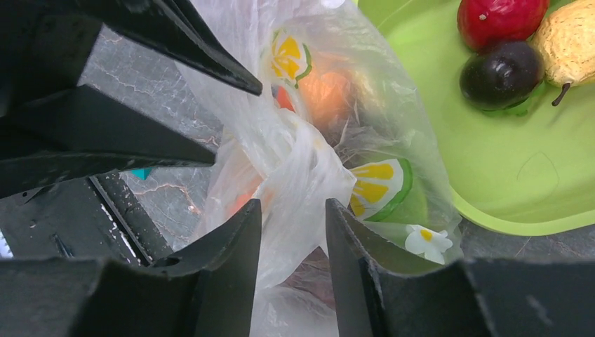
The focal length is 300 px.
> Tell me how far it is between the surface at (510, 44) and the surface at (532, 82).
3.8 centimeters.
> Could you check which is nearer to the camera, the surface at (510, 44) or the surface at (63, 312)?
The surface at (63, 312).
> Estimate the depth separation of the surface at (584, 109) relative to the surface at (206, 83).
12.0 centimeters.
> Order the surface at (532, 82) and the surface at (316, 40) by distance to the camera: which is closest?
The surface at (316, 40).
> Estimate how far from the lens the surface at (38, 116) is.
11.7 centimeters.
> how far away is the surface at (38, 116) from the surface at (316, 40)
14.8 centimeters.
